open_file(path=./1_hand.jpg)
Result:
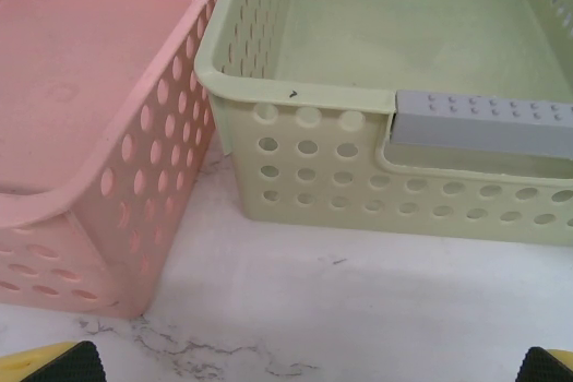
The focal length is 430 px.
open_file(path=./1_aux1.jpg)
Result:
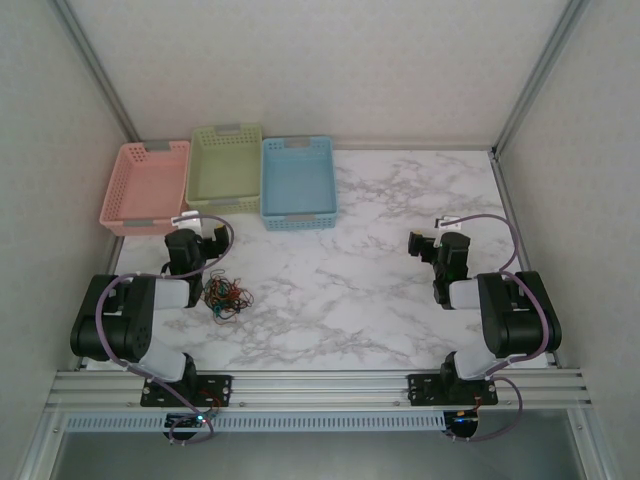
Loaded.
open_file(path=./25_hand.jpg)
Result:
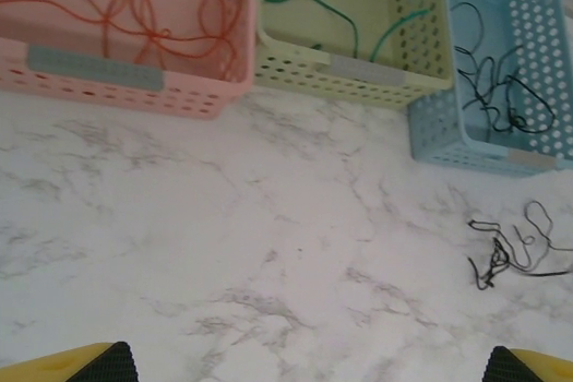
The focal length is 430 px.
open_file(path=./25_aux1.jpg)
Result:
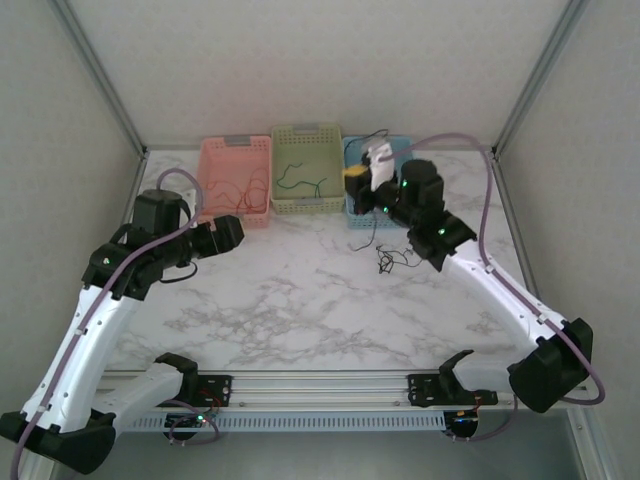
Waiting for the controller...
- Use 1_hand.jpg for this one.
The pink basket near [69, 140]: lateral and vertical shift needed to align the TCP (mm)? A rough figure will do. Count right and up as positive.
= [-136, 5]
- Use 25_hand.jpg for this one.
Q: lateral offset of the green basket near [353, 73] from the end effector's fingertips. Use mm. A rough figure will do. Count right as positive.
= 33
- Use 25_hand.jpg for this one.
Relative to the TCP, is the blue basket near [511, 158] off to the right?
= Yes.
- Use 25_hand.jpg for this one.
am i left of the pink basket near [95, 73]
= No.
